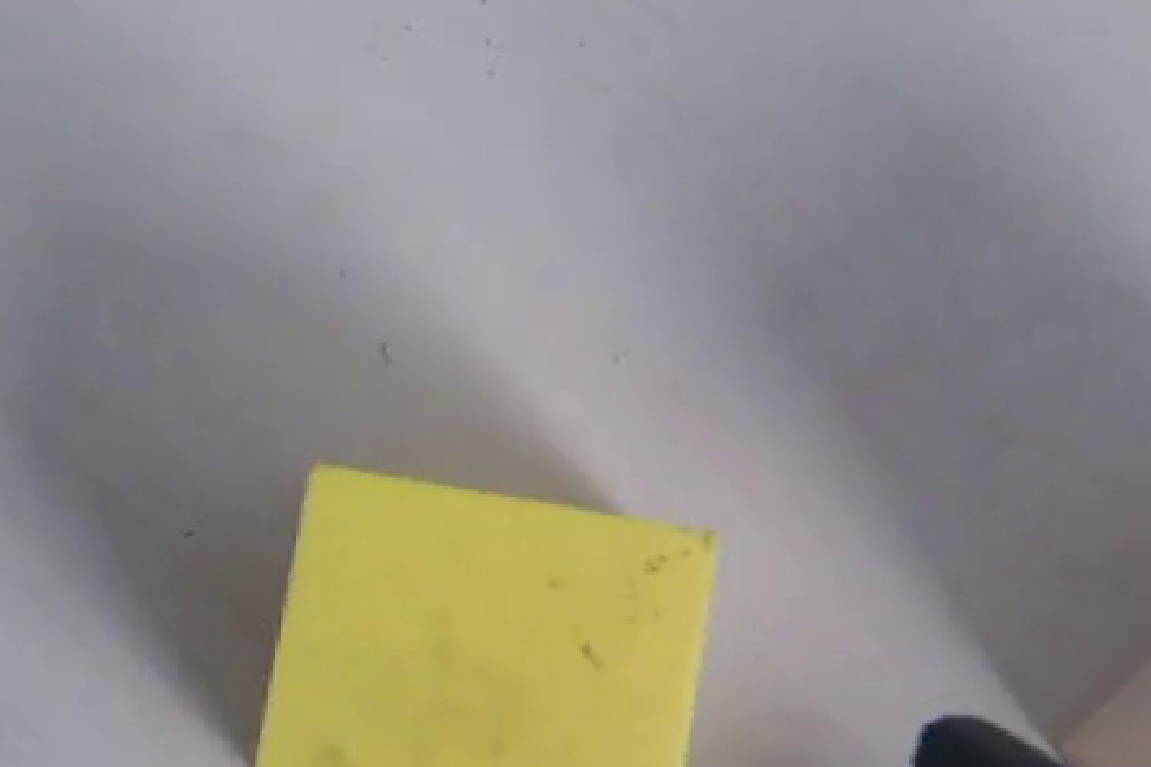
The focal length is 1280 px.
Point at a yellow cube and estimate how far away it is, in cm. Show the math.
Position in the image: (487, 669)
Opposite edges: (274, 675), (687, 747)
Size in pixels = sqrt((687 - 274)^2 + (747 - 675)^2) = 419 px
Actual size: about 5.7 cm
Distance from the camera = focal length * actual size / size in pixels = 1280 * 5.7 / 419 = 17.4 cm
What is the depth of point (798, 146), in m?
0.242
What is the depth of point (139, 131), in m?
0.243
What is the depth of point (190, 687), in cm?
23.7
